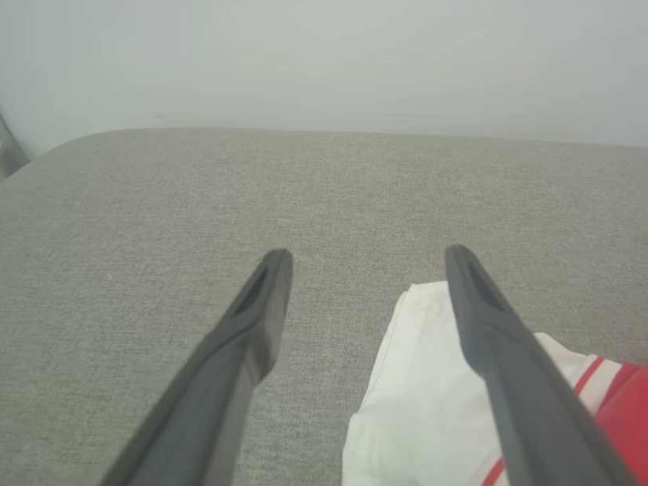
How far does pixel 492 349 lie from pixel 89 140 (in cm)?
54.1

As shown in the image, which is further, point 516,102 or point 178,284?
point 516,102

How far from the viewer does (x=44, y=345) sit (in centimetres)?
25.3

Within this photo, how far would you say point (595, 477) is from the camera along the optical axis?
4.8 centimetres

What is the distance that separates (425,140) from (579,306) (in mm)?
265

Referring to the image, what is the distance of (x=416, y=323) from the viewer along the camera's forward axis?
0.753 ft

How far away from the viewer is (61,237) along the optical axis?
33.1 cm

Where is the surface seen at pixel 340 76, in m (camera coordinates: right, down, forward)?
(0.025, -0.258, 0.593)

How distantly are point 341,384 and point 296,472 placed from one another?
4.6 centimetres

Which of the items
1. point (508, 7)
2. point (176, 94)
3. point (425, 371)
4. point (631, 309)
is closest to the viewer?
point (425, 371)

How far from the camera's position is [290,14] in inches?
21.59

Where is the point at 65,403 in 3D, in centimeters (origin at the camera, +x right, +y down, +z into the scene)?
(-13.6, 8.5, 22.6)

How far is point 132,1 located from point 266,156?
0.361m

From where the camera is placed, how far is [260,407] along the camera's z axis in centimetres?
21.3

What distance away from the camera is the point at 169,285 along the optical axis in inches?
10.97

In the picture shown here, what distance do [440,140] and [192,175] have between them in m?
0.268

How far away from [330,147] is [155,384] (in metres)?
0.293

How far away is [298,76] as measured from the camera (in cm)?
60.4

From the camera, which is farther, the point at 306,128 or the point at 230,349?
the point at 306,128

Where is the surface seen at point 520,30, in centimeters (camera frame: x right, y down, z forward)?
(27.9, -30.8, 50.8)

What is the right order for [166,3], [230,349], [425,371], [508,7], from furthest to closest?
[166,3]
[508,7]
[425,371]
[230,349]

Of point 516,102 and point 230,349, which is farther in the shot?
point 516,102

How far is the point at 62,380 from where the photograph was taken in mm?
236
